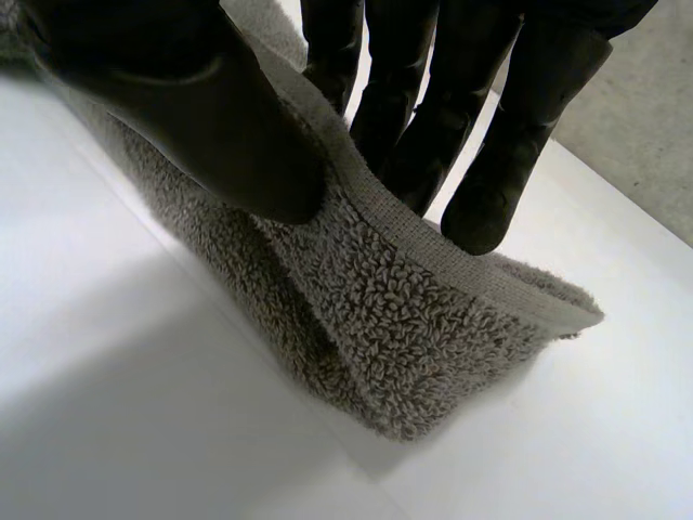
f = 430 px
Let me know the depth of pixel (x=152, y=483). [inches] Somewhere near 4.3 inches.
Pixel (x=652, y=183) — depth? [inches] The camera is 20.0 inches from pixel (x=652, y=183).
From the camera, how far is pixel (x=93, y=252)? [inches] It's about 5.5 inches away.
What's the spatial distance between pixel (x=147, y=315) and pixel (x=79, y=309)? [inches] Close to 0.7 inches.
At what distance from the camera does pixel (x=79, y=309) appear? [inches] Estimated at 5.0 inches.
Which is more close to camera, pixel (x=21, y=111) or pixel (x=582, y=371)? Looks like pixel (x=21, y=111).
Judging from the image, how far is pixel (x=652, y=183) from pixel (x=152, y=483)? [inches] approx 23.6 inches
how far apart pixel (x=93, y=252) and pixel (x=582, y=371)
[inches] I'd say 9.4 inches.
